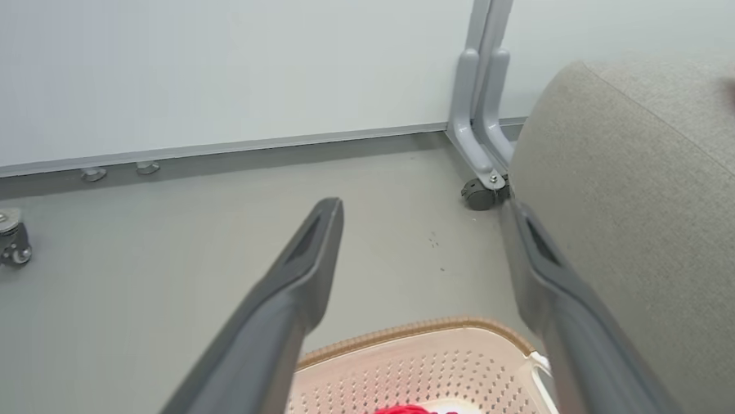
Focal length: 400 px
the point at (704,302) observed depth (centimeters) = 32.9
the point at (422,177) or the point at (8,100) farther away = point at (422,177)
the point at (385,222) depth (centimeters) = 71.1
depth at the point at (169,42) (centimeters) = 59.6
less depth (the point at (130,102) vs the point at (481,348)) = point at (481,348)
